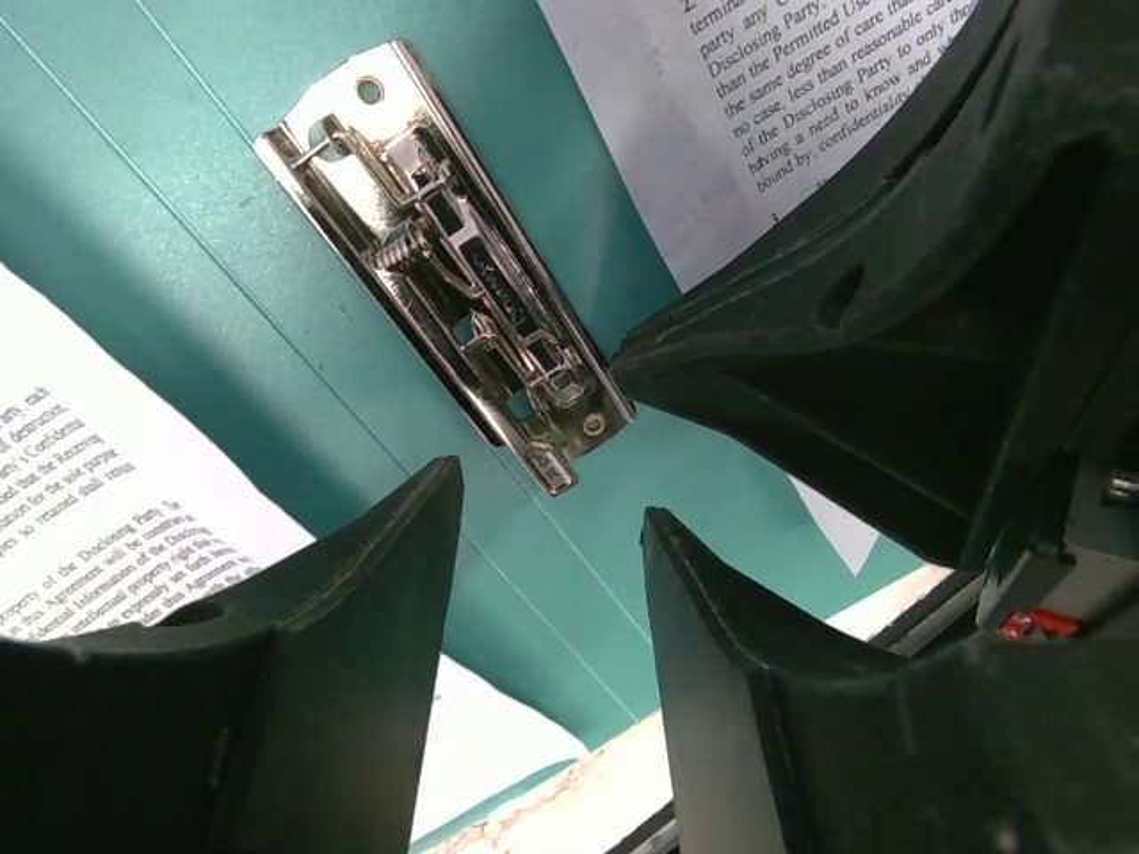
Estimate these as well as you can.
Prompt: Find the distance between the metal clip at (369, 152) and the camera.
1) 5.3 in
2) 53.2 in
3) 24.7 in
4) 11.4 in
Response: 1

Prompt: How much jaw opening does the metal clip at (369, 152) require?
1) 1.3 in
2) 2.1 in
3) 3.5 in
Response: 1

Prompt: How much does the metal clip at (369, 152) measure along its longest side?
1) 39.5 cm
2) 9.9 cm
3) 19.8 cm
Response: 2

